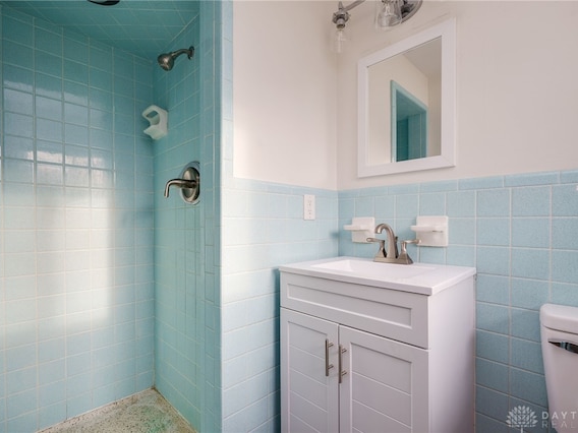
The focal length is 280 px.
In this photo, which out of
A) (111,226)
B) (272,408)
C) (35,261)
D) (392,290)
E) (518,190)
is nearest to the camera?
(392,290)

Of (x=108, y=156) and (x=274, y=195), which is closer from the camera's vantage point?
(x=274, y=195)

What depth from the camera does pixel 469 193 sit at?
3.60 feet

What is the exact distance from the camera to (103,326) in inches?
67.8

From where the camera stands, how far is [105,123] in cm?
175

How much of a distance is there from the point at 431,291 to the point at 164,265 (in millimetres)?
1632

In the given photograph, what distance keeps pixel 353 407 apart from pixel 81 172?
1841 mm

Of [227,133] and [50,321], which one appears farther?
[50,321]

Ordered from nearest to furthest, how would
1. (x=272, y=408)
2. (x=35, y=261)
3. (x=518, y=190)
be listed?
1. (x=518, y=190)
2. (x=272, y=408)
3. (x=35, y=261)

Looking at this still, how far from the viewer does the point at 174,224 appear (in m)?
1.76

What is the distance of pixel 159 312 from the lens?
1.89 metres

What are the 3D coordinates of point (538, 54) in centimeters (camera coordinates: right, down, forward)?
(87, -57, 96)

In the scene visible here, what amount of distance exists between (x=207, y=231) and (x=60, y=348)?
123cm

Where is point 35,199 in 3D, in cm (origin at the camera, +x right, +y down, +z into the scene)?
(-134, -9, 151)

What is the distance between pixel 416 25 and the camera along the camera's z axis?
124 centimetres

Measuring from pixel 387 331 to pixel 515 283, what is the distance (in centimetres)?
54

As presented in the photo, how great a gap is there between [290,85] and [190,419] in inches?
74.9

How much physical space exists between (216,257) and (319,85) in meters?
1.06

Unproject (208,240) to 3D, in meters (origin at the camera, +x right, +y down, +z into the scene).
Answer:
(-0.33, 0.10, 1.13)

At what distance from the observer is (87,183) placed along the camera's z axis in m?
1.68

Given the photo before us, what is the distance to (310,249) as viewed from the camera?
1427 mm

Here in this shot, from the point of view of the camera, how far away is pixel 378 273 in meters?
1.25

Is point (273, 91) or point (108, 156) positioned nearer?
point (273, 91)
